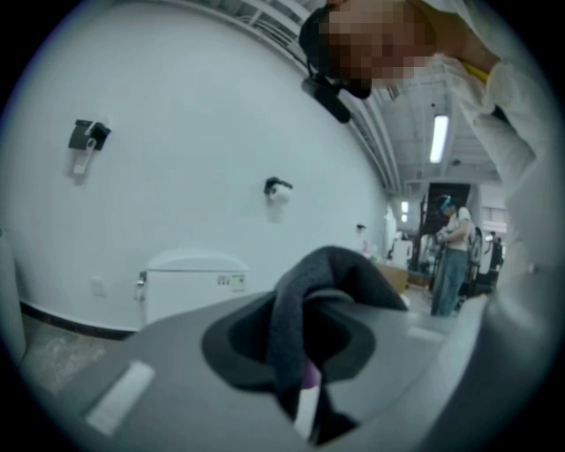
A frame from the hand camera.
In terms of distance to the camera, which is greater: pixel <349, 216> or pixel <222, 125>? Answer in a sentence.
It would be pixel <349, 216>.
Estimate the distance that separates pixel <203, 149> and pixel <186, 124>. I need it in centimetres. Tell me briefly.
17.5 cm or so.
Depth reading at pixel <284, 204>? I need it in centimetres. Answer in a sentence.
It's 97.3 cm away.
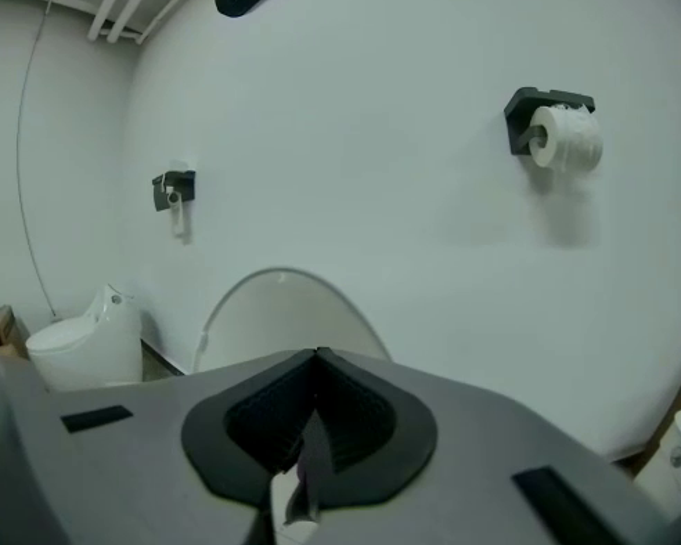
Estimate the distance that separates pixel <152, 270> and pixel <307, 148>. I need it in centimetres. Tell me briefly.
104.2 cm or so.
Depth reading at pixel <307, 148>? I need it in centimetres. Answer in a sentence.
It's 45.4 cm away.
